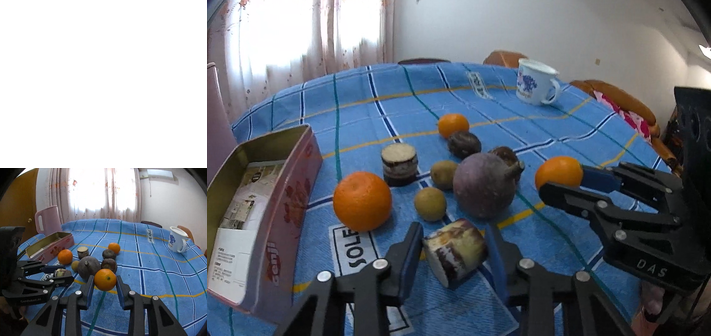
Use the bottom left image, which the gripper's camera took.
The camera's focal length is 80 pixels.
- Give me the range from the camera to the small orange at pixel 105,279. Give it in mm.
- 99 mm.
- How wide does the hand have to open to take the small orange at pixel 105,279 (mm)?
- 31 mm.
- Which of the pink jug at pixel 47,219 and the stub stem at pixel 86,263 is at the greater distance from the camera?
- The pink jug.
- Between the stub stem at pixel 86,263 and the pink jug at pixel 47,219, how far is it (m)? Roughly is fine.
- 0.49 m.
